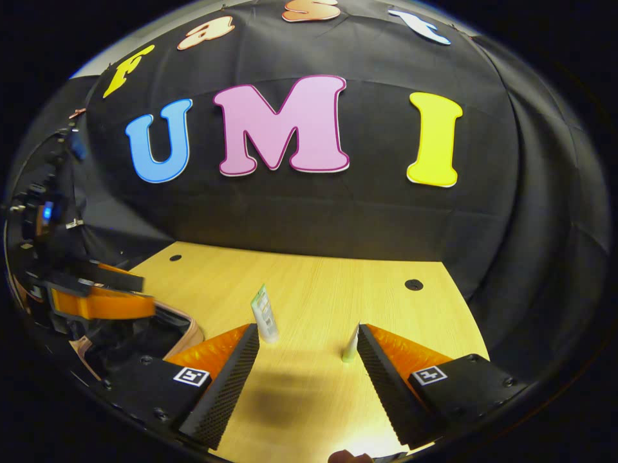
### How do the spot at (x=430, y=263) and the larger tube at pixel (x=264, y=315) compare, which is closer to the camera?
the larger tube at pixel (x=264, y=315)

